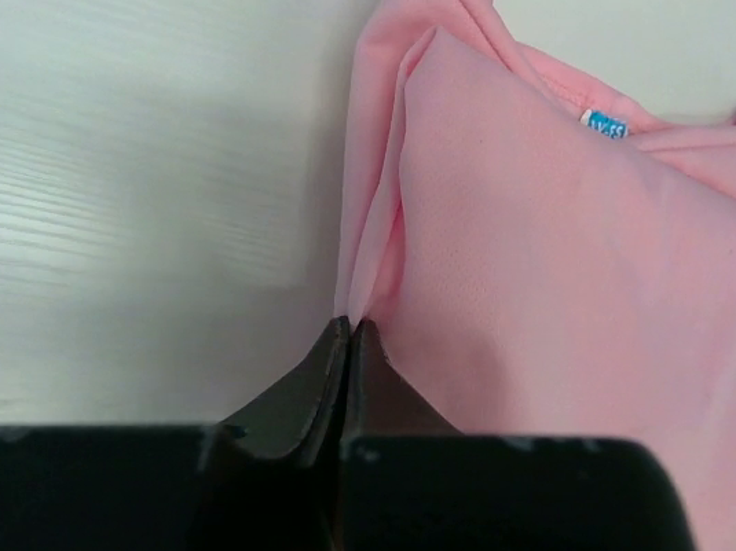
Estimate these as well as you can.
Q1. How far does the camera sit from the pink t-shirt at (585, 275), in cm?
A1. 19.3 cm

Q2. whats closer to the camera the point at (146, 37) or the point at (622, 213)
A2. the point at (146, 37)

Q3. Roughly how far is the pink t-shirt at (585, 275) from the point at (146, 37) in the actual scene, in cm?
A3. 16.2 cm

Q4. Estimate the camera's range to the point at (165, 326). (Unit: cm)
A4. 16.6 cm

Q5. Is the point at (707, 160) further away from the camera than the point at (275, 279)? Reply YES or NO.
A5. YES

